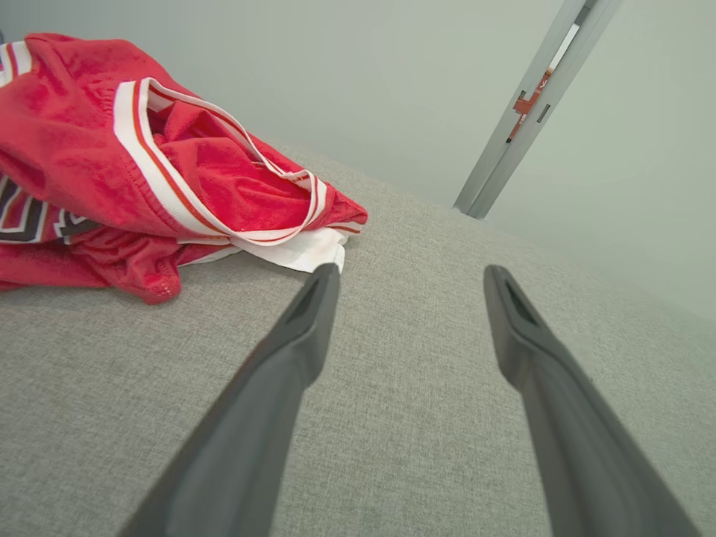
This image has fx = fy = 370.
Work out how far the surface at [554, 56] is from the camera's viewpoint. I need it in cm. About 57.9 centimetres
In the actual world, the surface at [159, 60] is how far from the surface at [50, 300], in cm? About 67.4 centimetres
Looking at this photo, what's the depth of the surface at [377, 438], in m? About 0.200 metres
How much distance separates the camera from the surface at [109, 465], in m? About 0.164 metres
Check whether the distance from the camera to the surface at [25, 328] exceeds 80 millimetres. Yes
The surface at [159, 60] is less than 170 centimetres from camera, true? Yes
